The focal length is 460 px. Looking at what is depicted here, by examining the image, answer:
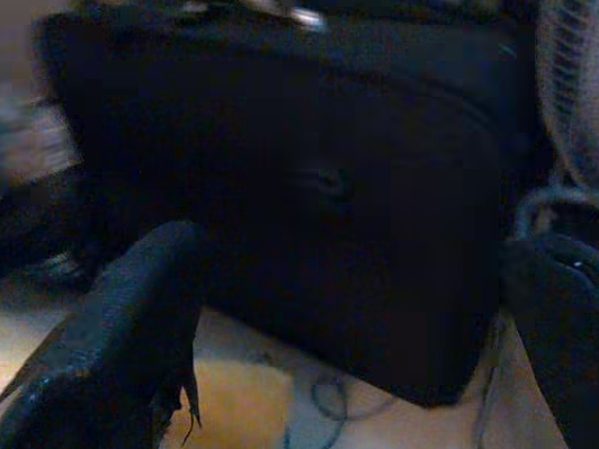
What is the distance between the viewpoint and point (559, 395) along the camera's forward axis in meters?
0.078

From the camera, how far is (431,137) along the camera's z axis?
42.2 cm

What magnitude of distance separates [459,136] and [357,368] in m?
0.499

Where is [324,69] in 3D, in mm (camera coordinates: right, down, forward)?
(25, -150, 442)

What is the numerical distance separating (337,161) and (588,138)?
0.234 m

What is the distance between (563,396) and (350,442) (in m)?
0.788

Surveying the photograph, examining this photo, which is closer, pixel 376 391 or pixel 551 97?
pixel 551 97

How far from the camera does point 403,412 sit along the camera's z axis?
0.801 m

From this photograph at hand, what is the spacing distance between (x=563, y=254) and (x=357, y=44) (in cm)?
42.6

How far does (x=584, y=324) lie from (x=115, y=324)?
0.233 ft

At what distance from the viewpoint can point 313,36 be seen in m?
0.480

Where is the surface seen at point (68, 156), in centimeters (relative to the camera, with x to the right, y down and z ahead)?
(-44.1, -12.9, 89.5)

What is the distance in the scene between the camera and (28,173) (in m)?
0.908

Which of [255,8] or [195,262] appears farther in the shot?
[255,8]

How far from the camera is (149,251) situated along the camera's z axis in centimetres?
8.0

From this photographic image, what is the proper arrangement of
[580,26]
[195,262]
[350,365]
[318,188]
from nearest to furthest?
1. [195,262]
2. [580,26]
3. [318,188]
4. [350,365]

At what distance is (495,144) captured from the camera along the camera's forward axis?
1.337 ft

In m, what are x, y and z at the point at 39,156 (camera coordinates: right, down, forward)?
(-0.506, -0.132, 0.917)

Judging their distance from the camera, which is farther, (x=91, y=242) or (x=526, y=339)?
(x=91, y=242)

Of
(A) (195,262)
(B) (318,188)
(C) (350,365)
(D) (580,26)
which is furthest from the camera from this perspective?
(C) (350,365)

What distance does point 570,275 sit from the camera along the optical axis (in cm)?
7.3

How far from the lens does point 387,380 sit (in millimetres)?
759
